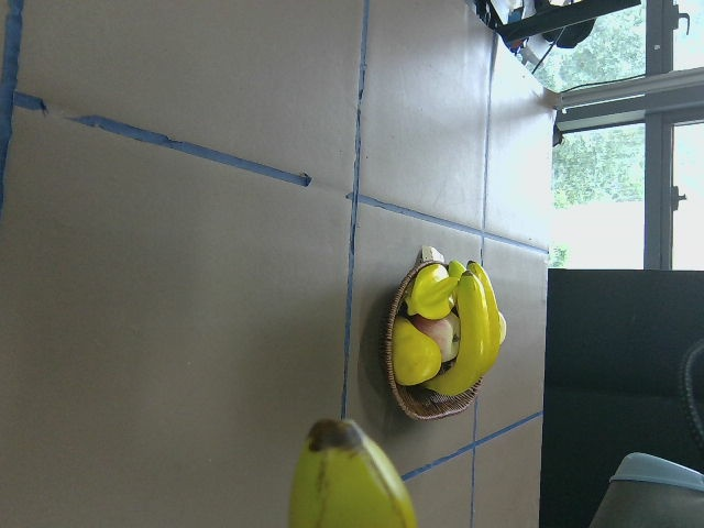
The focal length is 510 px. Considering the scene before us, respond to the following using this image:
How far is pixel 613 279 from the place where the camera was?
2001mm

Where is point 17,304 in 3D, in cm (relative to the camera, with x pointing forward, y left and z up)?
(35.6, 23.4, -2.6)

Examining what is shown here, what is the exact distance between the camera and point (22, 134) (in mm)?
358

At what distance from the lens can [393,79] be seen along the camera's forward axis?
729mm

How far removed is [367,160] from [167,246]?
1.056 ft

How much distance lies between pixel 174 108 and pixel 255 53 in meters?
0.123

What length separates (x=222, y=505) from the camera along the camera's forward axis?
19.60 inches

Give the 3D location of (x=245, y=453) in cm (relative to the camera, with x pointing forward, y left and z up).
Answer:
(52.0, 10.8, -19.0)

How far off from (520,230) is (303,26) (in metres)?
0.727

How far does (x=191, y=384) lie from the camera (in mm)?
469

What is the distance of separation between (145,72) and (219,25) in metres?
0.101

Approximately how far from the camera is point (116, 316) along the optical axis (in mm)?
413

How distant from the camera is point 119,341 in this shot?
0.415 meters

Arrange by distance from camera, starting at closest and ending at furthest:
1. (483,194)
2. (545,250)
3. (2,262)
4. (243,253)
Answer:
(2,262) < (243,253) < (483,194) < (545,250)

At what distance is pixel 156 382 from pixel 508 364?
2.689 feet

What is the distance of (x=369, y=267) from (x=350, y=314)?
72 mm

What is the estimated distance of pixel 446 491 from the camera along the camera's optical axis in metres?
0.864

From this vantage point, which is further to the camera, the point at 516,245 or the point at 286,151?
the point at 516,245

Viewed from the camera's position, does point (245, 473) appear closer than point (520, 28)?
Yes

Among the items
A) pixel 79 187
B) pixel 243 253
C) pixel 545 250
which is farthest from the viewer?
pixel 545 250

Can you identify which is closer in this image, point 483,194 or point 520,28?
point 483,194

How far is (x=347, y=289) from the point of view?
0.648 meters

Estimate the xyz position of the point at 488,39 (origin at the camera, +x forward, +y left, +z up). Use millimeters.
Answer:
(993, -265, 443)
